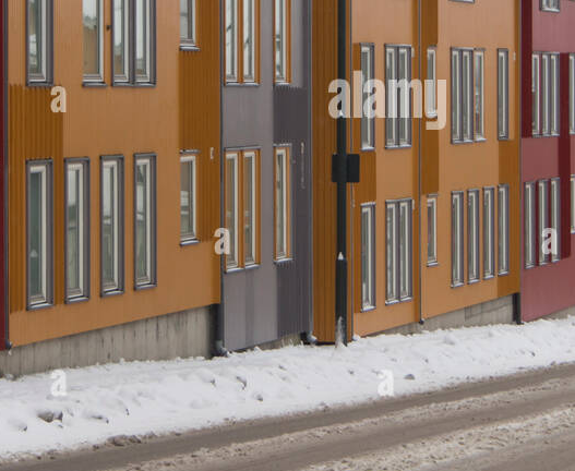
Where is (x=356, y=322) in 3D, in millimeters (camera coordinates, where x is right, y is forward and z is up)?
(1357, 36782, -1708)

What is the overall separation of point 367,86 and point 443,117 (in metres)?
4.22

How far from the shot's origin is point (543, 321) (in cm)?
4484

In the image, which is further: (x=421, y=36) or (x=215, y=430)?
(x=421, y=36)

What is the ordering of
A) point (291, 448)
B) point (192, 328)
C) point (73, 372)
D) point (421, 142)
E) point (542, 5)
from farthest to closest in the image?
1. point (542, 5)
2. point (421, 142)
3. point (192, 328)
4. point (73, 372)
5. point (291, 448)

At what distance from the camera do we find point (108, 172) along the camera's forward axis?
27.1 metres

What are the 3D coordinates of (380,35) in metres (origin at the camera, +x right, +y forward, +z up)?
(1.88, 37.75, 4.08)

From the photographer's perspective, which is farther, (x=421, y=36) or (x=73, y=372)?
(x=421, y=36)

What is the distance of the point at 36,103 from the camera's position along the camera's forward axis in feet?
81.8

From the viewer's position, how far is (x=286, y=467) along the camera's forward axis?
56.5ft

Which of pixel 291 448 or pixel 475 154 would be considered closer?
pixel 291 448

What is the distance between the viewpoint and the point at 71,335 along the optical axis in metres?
26.1

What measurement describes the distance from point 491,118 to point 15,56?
841 inches

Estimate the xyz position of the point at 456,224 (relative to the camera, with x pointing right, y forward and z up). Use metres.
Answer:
(3.84, 42.17, 0.26)

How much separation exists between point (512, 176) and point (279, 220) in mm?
13363

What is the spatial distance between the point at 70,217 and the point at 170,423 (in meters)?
6.07

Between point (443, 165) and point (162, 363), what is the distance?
1563 centimetres

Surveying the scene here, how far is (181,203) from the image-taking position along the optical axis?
97.0 feet

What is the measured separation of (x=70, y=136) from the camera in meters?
25.9

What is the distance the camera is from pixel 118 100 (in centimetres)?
2717

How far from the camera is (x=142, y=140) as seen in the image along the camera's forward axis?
28.0 metres

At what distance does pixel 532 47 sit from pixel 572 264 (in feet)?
22.0

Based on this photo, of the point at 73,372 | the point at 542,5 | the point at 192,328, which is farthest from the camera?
the point at 542,5
